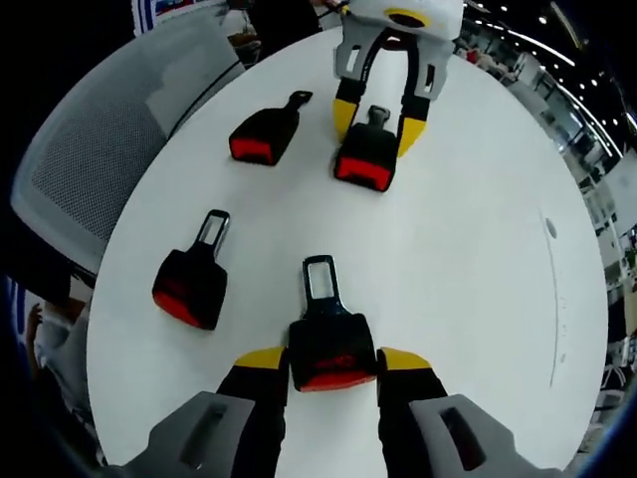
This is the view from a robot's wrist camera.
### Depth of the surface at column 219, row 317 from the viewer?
136 millimeters.

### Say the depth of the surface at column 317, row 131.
216 millimeters.

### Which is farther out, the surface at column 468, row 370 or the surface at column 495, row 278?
The surface at column 495, row 278.

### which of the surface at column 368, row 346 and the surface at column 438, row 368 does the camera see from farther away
The surface at column 438, row 368.

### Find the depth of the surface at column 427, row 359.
132 millimeters.

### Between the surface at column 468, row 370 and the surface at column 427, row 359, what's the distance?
49 millimeters.

